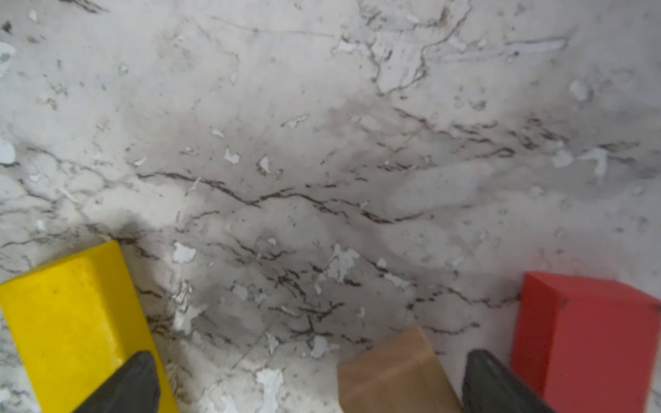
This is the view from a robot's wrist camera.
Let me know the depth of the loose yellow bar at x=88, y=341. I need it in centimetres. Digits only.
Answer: 9.3
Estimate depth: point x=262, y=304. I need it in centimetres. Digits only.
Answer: 11.1
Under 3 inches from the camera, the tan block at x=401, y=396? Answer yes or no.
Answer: no
